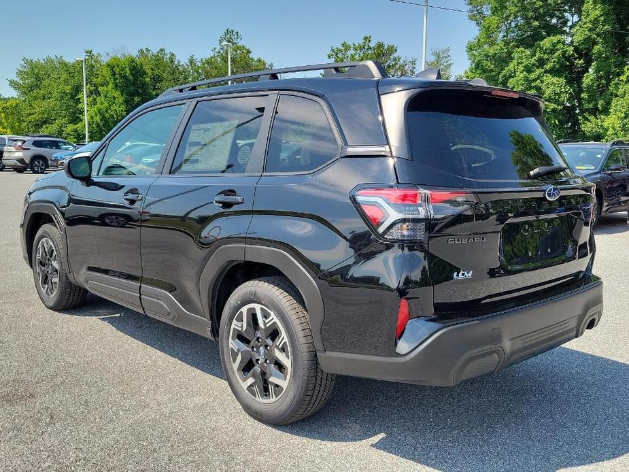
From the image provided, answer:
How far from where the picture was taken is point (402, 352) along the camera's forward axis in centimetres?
257

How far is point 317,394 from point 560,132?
2717 centimetres

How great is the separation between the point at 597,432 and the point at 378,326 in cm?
150

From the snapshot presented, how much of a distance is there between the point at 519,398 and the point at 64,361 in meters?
3.06

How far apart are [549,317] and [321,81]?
5.61ft

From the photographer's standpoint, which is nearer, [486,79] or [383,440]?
[383,440]

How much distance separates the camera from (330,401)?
347 centimetres

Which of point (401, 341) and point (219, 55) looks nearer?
point (401, 341)

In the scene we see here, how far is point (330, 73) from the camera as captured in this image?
128 inches

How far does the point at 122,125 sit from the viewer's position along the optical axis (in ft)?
14.8

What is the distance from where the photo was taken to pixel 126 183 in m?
4.14

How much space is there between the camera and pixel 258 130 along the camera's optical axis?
336cm

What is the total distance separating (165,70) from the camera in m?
67.4

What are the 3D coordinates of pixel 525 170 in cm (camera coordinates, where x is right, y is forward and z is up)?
(112, 305, 35)

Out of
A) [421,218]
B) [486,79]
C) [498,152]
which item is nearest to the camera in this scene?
[421,218]

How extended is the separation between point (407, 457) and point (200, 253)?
1599 mm

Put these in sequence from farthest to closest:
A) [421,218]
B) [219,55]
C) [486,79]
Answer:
[219,55] → [486,79] → [421,218]

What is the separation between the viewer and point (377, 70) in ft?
9.88

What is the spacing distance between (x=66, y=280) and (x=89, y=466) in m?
2.65

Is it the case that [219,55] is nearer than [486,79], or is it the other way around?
[486,79]

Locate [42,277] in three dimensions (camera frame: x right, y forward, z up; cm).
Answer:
(-251, 532, -38)

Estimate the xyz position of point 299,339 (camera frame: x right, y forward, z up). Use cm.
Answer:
(-7, 287, -51)

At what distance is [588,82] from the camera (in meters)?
25.2
